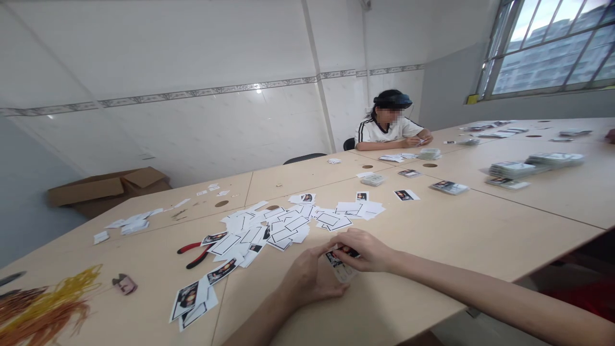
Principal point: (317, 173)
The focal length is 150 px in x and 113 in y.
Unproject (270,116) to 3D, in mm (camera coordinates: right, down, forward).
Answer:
(-577, -927, 1869)

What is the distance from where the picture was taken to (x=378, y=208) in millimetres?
447

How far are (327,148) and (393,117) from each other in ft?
4.165

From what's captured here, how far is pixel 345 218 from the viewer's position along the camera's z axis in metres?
0.424

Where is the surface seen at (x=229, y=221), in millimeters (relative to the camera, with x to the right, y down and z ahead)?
(-289, 212, 501)

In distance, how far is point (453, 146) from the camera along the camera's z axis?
89.7 cm

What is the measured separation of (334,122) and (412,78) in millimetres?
1298

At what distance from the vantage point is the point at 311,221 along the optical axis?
17.15 inches

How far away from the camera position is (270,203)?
0.589 m

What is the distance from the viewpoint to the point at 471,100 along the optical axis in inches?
70.70

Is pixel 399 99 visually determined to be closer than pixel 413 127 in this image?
Yes

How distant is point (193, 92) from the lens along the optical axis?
153.7 cm

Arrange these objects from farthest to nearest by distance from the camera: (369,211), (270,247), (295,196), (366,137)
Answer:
(366,137)
(295,196)
(369,211)
(270,247)

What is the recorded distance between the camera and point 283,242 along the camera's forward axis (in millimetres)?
377

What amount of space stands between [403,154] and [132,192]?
261.8 cm

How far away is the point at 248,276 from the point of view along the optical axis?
1.015 ft

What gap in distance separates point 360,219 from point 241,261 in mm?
313

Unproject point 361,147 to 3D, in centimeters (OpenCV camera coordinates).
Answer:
(31.7, -23.6, 109.1)

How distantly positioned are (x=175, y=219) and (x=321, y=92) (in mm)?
2071

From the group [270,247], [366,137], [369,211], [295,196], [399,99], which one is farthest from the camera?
[366,137]

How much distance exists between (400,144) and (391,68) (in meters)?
1.826

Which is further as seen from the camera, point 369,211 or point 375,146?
point 375,146
